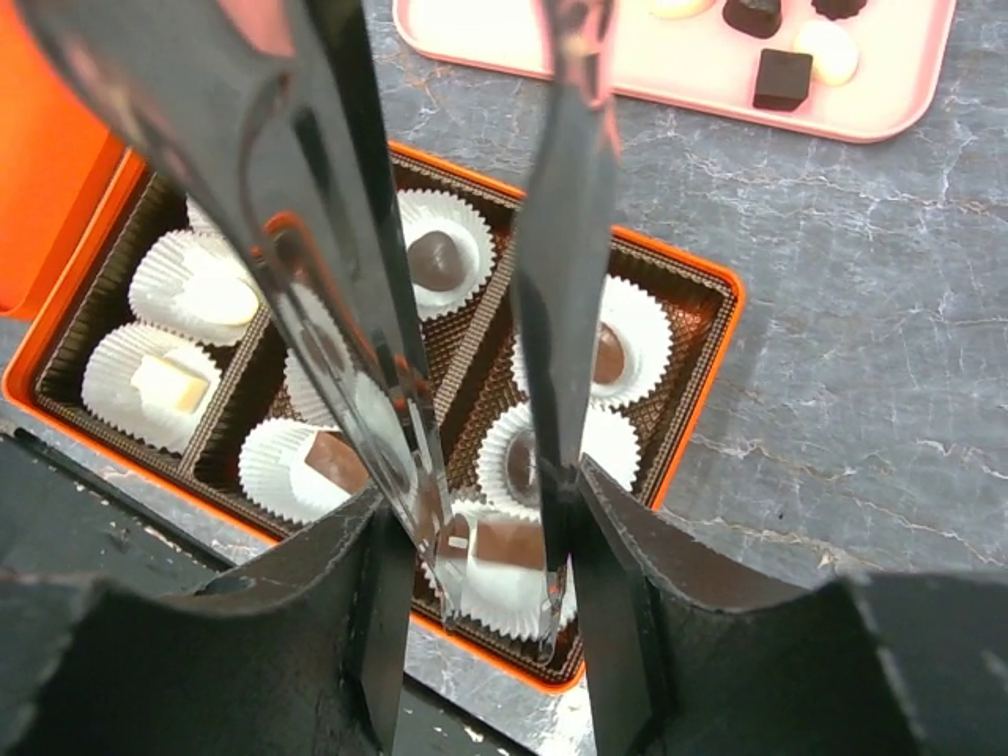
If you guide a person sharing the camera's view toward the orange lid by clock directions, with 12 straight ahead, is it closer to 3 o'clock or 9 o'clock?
9 o'clock
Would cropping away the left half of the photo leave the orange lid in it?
No
